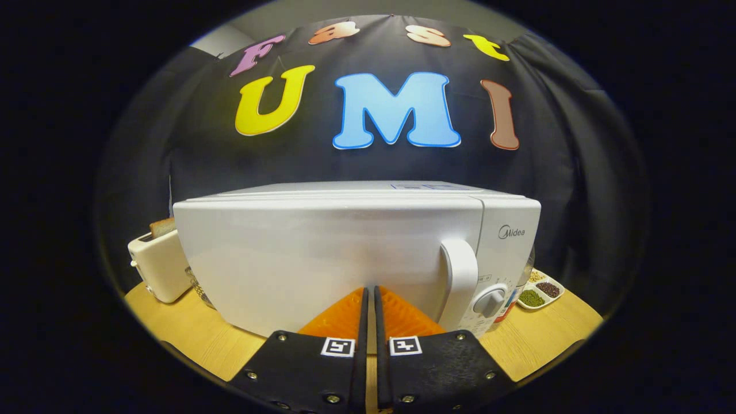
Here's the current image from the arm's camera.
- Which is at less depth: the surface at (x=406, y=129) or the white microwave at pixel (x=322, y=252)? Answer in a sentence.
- When the surface at (x=406, y=129) and the white microwave at pixel (x=322, y=252) are compared by distance to the camera, the closer is the white microwave at pixel (x=322, y=252).
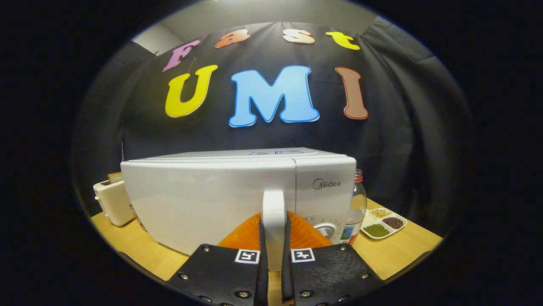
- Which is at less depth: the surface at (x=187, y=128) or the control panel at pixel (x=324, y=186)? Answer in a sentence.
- When the surface at (x=187, y=128) and the control panel at pixel (x=324, y=186) are compared by distance to the camera, the closer is the control panel at pixel (x=324, y=186).
